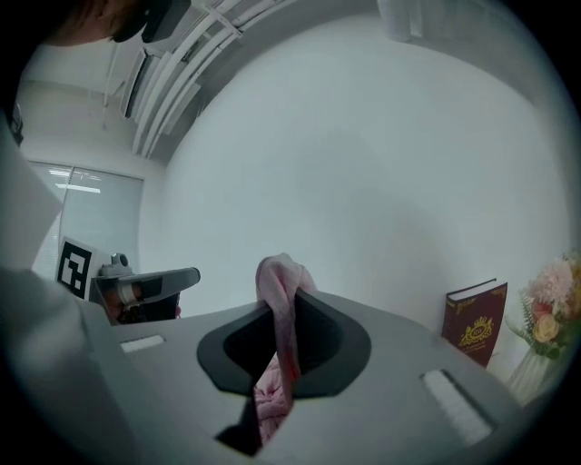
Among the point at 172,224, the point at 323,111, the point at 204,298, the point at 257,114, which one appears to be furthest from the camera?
the point at 172,224

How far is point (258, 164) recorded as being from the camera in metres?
0.495

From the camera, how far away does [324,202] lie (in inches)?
14.30

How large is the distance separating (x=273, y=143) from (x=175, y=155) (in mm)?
1703

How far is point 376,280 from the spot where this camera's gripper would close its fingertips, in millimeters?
291

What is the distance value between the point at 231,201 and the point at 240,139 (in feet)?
1.022

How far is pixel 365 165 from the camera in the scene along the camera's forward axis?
1.012ft

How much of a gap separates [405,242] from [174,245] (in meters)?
1.481

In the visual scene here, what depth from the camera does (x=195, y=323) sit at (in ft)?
0.185

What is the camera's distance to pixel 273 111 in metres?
0.472

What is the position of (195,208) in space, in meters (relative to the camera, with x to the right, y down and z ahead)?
(-0.601, -0.145, 0.775)

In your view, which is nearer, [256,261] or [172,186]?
[256,261]

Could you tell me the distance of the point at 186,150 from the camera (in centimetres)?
104.3

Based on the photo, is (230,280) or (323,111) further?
(230,280)

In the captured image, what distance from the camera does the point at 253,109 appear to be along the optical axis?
1.773 ft

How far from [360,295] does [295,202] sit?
0.313m

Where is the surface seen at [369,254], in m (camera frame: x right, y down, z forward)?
(0.191, 0.057, 0.303)

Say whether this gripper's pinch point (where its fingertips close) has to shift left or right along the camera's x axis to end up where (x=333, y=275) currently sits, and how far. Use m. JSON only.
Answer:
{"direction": "right", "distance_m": 0.123}

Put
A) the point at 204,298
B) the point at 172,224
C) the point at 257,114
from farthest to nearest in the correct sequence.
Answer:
the point at 172,224 > the point at 204,298 > the point at 257,114

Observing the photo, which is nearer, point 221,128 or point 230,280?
point 230,280

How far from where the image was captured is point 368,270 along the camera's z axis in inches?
11.88

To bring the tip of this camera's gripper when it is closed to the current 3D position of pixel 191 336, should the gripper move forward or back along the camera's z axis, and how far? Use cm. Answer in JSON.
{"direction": "back", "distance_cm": 6.1}

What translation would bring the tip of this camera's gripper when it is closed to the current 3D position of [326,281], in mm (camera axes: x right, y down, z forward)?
(106, 85, 247)

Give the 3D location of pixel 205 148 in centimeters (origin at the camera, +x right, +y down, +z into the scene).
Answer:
(-57.9, -56.9, 77.8)

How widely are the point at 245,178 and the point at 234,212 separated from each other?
0.151m

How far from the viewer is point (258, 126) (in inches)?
20.16

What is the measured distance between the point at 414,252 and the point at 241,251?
1.797ft
